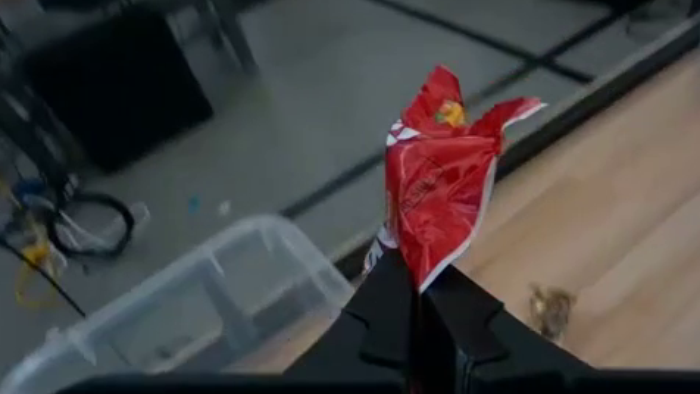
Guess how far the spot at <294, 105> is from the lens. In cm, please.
~236.3 cm
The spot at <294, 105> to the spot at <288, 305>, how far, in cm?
~211.9 cm
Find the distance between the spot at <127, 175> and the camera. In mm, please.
~2293 mm
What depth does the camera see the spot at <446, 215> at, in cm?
~9.3 cm
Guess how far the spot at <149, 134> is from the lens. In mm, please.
~2333 mm
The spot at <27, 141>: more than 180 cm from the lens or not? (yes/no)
Yes
